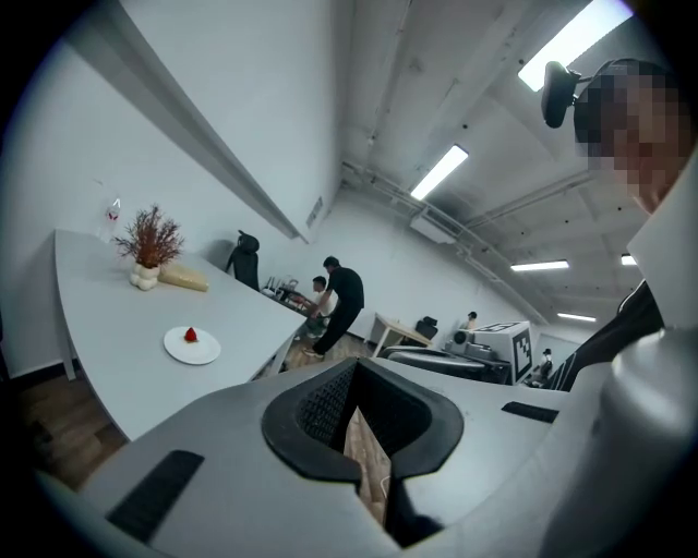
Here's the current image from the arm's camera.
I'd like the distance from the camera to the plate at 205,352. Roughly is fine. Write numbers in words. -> Thirty-two centimetres
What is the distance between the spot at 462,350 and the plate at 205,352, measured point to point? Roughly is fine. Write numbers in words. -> Fifty-five centimetres
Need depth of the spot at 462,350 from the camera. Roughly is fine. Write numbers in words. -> Eighteen centimetres
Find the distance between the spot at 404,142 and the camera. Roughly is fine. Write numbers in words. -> One hundred ninety-six centimetres
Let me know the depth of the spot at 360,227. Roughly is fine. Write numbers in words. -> Three hundred sixty-four centimetres
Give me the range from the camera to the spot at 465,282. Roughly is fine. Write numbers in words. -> Three hundred seventy-eight centimetres
